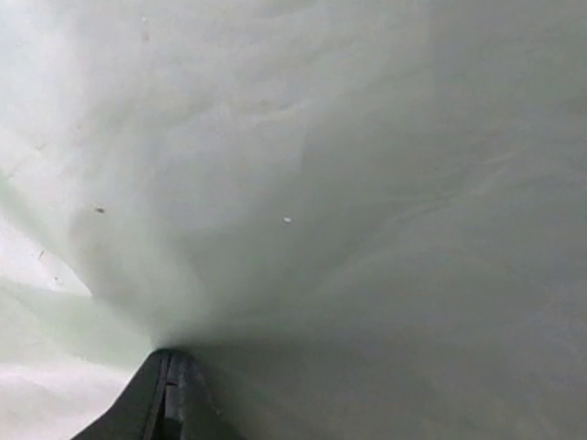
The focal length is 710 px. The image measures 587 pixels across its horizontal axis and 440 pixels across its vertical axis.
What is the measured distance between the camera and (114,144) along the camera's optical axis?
140mm

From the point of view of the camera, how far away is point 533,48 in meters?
0.108

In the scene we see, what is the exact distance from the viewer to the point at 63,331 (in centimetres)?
15.4

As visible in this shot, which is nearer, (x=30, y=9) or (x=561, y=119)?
(x=561, y=119)

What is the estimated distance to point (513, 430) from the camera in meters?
0.118

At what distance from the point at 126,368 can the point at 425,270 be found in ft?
0.227

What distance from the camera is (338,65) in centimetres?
11.9

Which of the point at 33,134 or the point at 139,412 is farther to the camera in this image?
the point at 33,134

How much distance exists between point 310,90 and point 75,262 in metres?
0.065

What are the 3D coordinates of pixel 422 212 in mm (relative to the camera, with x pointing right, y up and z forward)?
(20, 1, 117)

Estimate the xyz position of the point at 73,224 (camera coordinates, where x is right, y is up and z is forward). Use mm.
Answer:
(-47, -1, 148)

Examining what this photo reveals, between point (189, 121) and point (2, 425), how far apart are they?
3.60 inches

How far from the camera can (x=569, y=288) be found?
11.2 cm

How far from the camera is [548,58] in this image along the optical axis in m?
0.108

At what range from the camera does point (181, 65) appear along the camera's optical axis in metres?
0.132

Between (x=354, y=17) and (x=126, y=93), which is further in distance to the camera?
(x=126, y=93)

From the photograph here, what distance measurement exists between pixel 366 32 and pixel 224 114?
0.029m

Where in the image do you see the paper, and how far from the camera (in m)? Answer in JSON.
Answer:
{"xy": [435, 134], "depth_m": 0.114}
